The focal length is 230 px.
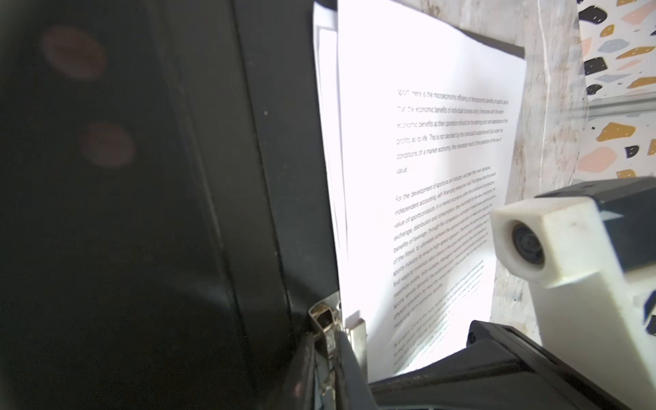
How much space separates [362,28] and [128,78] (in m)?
0.080

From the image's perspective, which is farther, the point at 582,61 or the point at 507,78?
the point at 582,61

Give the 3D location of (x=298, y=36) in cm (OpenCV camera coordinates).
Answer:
(-0.8, -5.3, 7.3)

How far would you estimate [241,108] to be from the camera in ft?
0.219

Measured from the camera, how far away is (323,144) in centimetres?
8.7

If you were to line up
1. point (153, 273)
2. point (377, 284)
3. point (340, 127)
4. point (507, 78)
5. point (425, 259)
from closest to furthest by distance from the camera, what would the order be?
point (153, 273)
point (340, 127)
point (377, 284)
point (425, 259)
point (507, 78)

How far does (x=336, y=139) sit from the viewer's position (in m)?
0.090

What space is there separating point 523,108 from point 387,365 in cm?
27.8

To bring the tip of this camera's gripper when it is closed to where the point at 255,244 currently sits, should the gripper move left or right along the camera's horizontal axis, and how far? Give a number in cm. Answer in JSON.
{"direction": "left", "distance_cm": 2.1}

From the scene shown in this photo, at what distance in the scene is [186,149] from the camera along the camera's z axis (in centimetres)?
6.0

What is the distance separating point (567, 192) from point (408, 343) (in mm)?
119

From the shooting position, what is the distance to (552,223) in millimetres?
85

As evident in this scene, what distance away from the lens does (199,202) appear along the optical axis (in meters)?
0.064

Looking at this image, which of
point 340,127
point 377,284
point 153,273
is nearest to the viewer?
point 153,273

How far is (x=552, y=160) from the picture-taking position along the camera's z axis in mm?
387

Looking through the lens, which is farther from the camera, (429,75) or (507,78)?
(507,78)

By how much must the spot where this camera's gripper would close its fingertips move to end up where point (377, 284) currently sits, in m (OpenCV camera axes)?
(0.030, -0.016, 0.028)

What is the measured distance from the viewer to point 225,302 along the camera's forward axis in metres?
0.074

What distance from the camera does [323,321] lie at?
9.9 cm

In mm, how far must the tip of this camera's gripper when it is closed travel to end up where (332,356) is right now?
6

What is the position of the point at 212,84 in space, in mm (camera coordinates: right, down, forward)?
(-29, -33, 61)

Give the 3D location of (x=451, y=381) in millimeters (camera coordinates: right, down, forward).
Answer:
(57, 68, 100)

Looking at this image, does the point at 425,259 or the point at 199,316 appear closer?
the point at 199,316

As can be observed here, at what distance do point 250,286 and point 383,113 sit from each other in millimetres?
88

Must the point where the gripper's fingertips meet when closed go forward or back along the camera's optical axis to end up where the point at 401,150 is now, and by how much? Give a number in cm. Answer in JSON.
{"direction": "forward", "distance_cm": 2.2}

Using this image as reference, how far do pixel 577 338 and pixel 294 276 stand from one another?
0.122 metres

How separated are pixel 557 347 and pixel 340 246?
0.112 m
